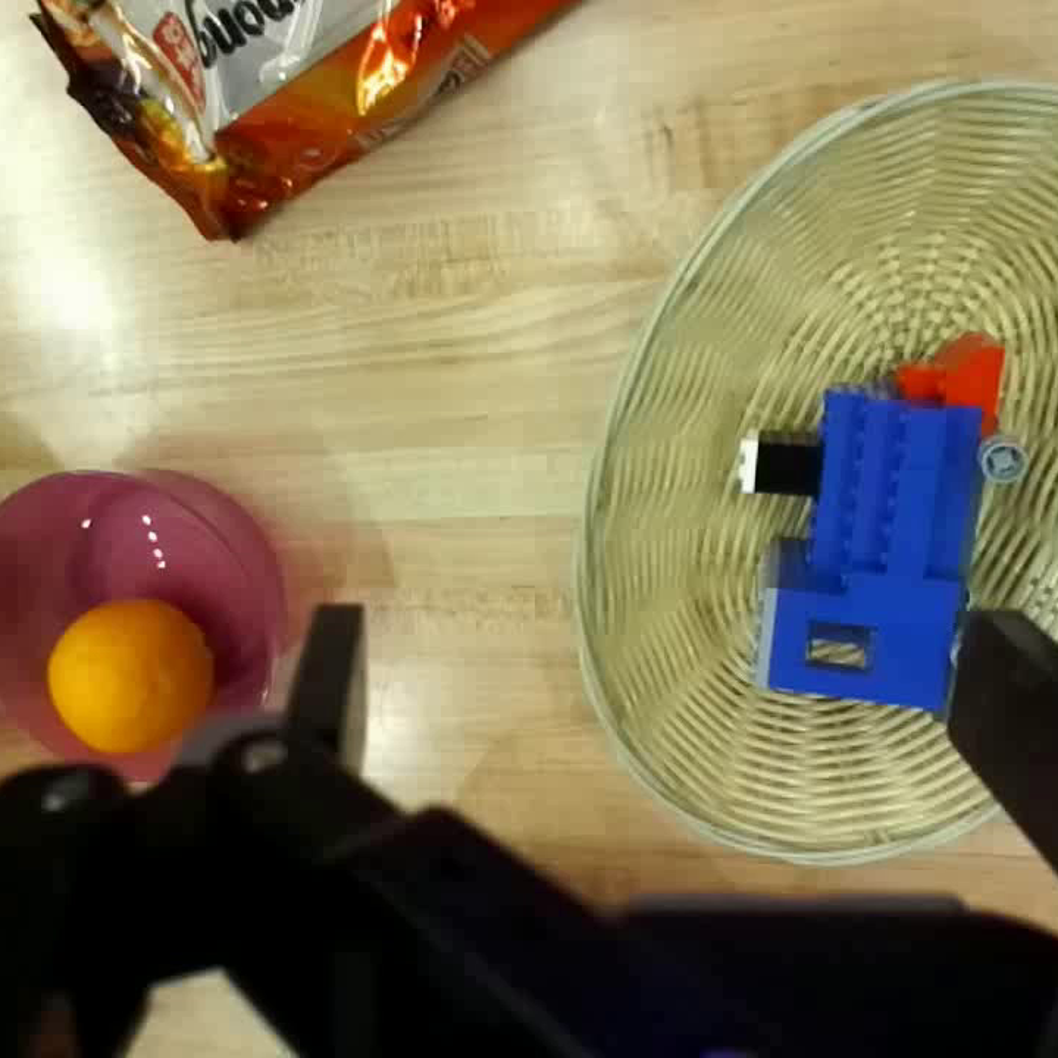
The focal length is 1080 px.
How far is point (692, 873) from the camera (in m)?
0.412
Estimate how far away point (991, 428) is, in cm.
29.2
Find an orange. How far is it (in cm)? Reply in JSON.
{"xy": [128, 666], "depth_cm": 36.2}
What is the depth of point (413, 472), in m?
0.385
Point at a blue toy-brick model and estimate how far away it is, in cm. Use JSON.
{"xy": [866, 585], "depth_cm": 29.6}
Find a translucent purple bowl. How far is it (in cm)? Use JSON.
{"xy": [94, 538], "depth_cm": 42.3}
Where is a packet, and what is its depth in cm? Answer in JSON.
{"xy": [246, 93], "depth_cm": 31.4}
